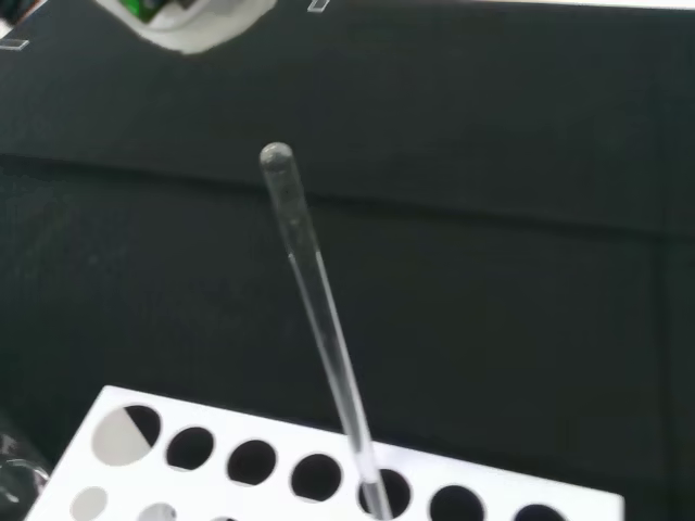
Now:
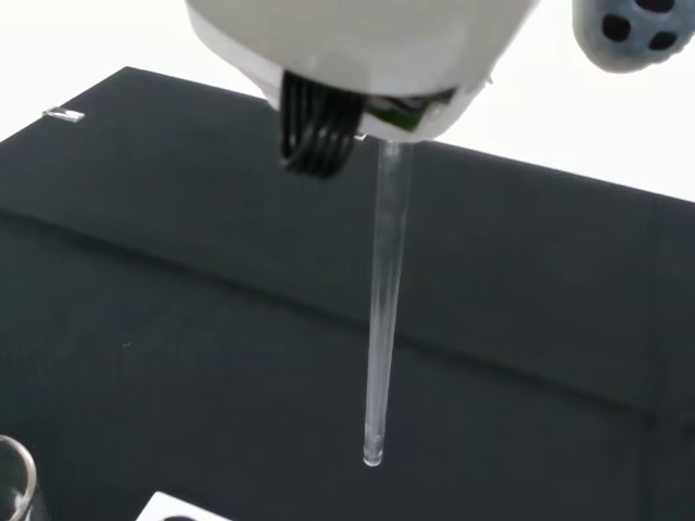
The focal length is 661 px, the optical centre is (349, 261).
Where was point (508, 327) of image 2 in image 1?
[491, 176]
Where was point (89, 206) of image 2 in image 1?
[38, 135]
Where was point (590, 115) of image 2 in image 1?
out of view
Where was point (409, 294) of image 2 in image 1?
[382, 163]
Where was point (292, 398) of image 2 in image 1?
[266, 288]
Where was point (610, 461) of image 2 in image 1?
[611, 292]
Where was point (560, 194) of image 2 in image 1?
[541, 29]
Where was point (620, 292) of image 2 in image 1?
[613, 118]
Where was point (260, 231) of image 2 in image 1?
[217, 128]
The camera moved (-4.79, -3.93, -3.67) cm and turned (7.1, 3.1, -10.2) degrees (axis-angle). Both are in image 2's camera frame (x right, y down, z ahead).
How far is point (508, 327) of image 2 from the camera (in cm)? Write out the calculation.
Match in image 1: (491, 176)
Lens distortion: small
Corrected for the turn = (491, 176) rotated by (-7.1, -3.1, 10.2) degrees = (459, 281)
Shift in x = 459 - 508 = -49 px
Pixels from centre = 459 - 349 = 110 px
Depth = (focal length · move right - pixels from centre · move ahead) / shift = (661 · (-4.79) - 110 · (-3.67)) / (-49) = (-3166.19 - (-403.7)) / (-49) = -2762.49 / (-49) = 56.4 cm
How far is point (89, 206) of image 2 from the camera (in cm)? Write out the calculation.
Match in image 1: (38, 135)
Lens distortion: small
Corrected for the turn = (38, 135) rotated by (-7.1, -3.1, 10.2) degrees = (21, 160)
Shift in x = 21 - 89 = -68 px
Pixels from centre = 21 - 349 = -328 px
Depth = (focal length · move right - pixels from centre · move ahead) / shift = (661 · (-4.79) - (-328) · (-3.67)) / (-68) = (-3166.19 - 1203.76) / (-68) = -4369.95 / (-68) = 64.3 cm
